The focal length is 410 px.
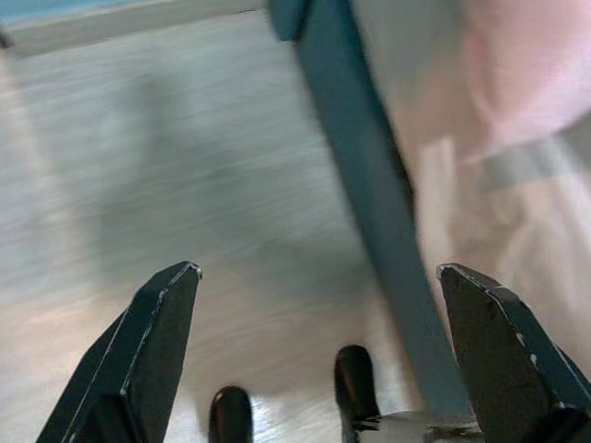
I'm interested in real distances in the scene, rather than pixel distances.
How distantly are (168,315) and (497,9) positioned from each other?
28.6 cm

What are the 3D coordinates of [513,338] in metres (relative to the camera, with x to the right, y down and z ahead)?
(0.041, 0.022, 0.077)

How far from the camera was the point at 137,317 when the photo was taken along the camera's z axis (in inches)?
3.15

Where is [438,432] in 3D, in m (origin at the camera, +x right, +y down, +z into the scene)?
(0.139, 0.205, 0.395)

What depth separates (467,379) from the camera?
0.096 m

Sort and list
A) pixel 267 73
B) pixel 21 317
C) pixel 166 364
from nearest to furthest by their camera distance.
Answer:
pixel 166 364 < pixel 21 317 < pixel 267 73

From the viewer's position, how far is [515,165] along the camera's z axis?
342 mm

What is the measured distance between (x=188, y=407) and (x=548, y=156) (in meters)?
0.579

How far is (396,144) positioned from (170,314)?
45.4 cm

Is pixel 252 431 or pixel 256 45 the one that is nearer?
pixel 252 431

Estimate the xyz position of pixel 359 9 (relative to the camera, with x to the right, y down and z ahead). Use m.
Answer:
(0.074, -0.244, 0.473)

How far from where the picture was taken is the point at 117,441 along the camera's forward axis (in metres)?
0.070

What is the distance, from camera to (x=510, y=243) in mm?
375

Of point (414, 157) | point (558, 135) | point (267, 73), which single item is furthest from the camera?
point (267, 73)

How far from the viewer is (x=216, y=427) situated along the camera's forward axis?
0.613 m

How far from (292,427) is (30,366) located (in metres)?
0.404

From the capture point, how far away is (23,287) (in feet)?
2.057

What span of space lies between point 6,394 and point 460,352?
0.706m

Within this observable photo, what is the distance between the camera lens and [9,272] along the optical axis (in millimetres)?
628

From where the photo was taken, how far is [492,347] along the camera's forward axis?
84 mm

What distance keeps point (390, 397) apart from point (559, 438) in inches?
26.58

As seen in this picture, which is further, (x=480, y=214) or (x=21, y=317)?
(x=21, y=317)

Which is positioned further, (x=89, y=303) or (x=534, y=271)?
(x=89, y=303)
